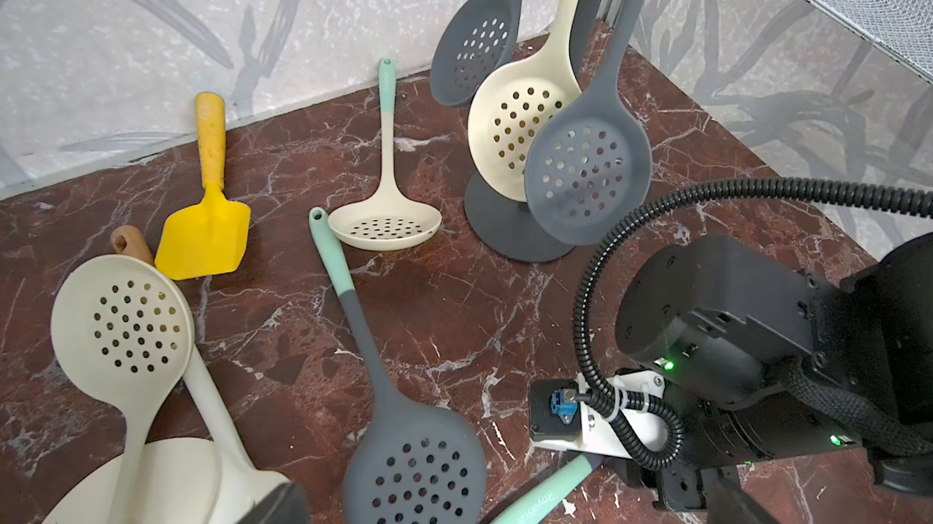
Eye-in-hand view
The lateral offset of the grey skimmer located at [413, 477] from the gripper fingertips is 6.7 centimeters left.
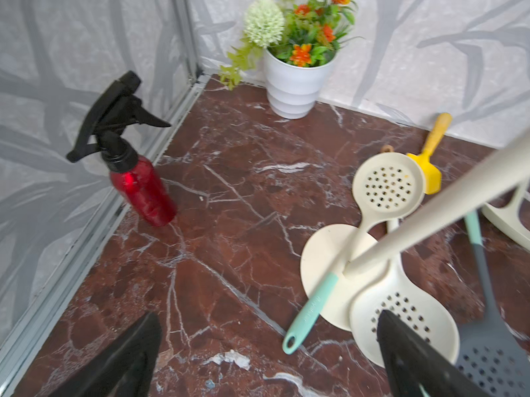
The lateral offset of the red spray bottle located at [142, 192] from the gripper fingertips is 15.1 centimeters left.
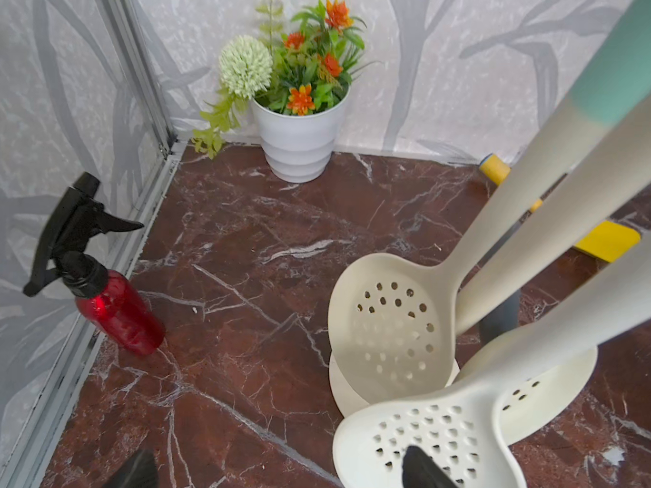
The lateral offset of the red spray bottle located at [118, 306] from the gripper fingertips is 14.9 centimeters left.
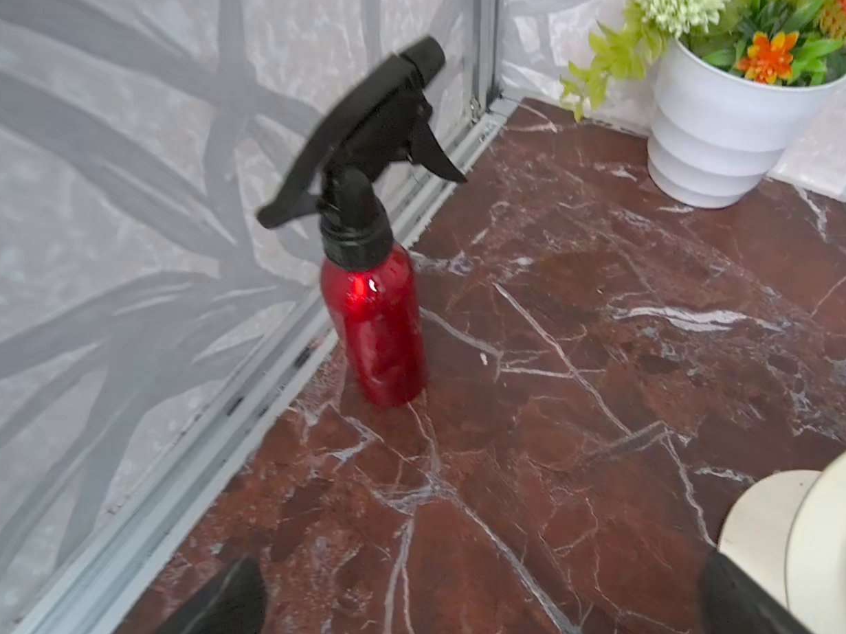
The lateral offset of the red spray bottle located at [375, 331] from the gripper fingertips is 5.5 centimeters left.
